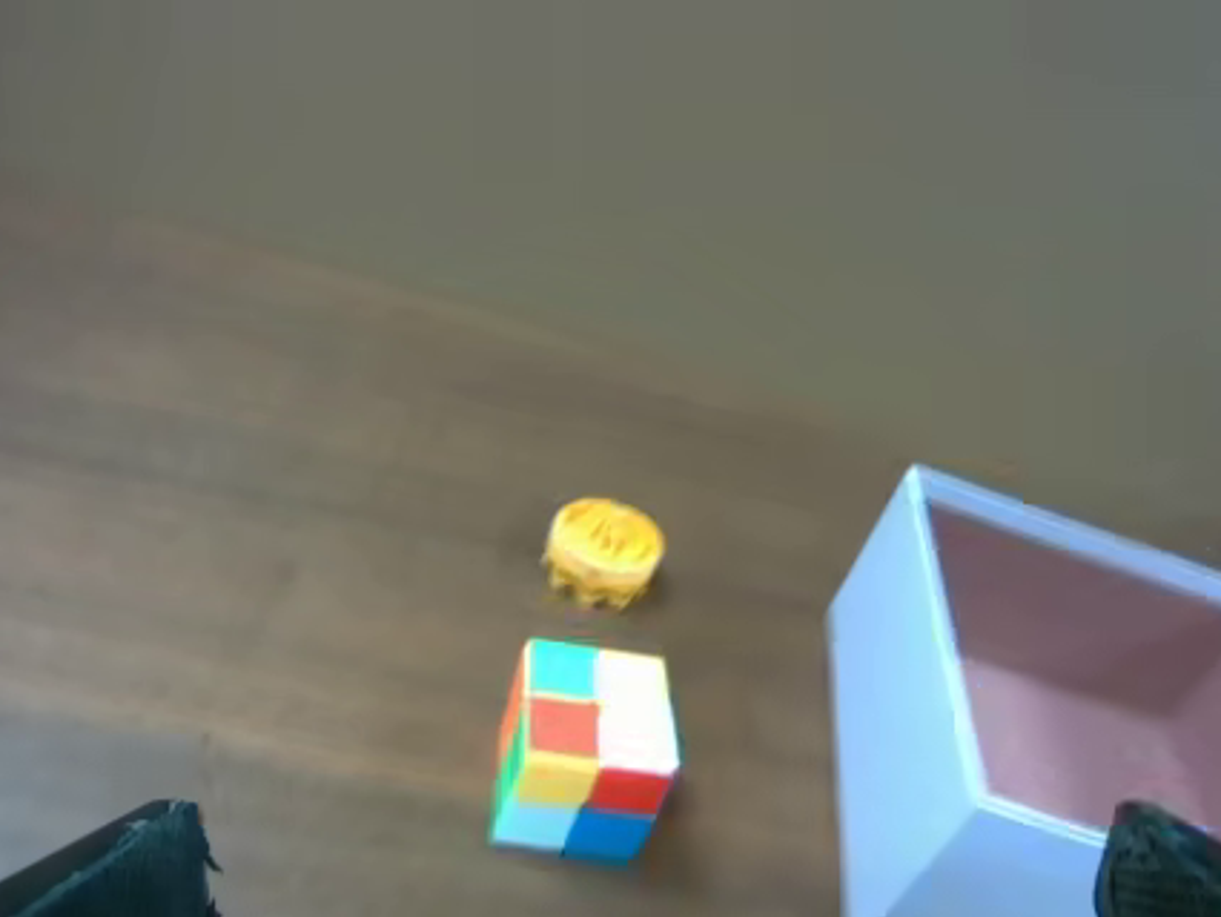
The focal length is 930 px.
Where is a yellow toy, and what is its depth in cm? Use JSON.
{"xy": [603, 551], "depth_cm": 41.4}
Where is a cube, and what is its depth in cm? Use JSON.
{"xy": [589, 752], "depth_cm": 28.9}
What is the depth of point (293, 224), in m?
0.586
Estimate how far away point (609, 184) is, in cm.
57.0
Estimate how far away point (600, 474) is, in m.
0.505
